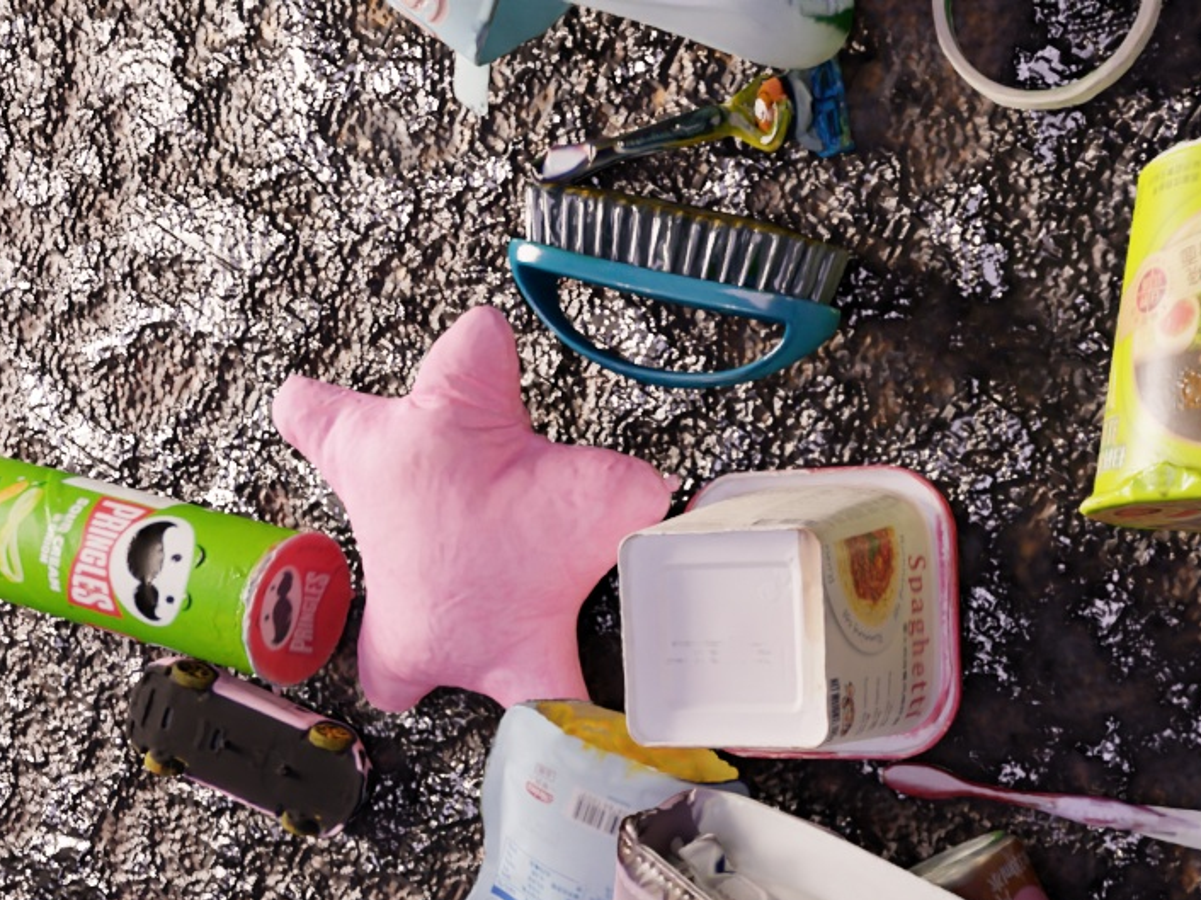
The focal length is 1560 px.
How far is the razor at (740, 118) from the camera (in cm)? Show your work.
Opposite edges: (538, 169), (847, 104)
Actual span across the line of sight: about 12.9 cm
Span in the image = sqrt((847 - 538)^2 + (169 - 104)^2) = 316 px
Depth = focal length * actual span / span in the image = 1560 * 12.9 / 316 = 63.7 cm
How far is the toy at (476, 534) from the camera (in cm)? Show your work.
Opposite edges: (460, 316), (583, 700)
Actual span across the line of sight: about 16.8 cm
Span in the image = sqrt((583 - 460)^2 + (700 - 316)^2) = 403 px
Depth = focal length * actual span / span in the image = 1560 * 16.8 / 403 = 65.0 cm
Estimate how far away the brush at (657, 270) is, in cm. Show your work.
Opposite edges: (508, 259), (837, 328)
Actual span across the line of sight: about 13.5 cm
Span in the image = sqrt((837 - 508)^2 + (328 - 259)^2) = 336 px
Depth = focal length * actual span / span in the image = 1560 * 13.5 / 336 = 62.7 cm
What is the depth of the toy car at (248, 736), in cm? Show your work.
Opposite edges: (130, 697), (364, 798)
Actual span across the line of sight: about 12.0 cm
Span in the image = sqrt((364 - 130)^2 + (798 - 697)^2) = 255 px
Depth = focal length * actual span / span in the image = 1560 * 12.0 / 255 = 73.4 cm
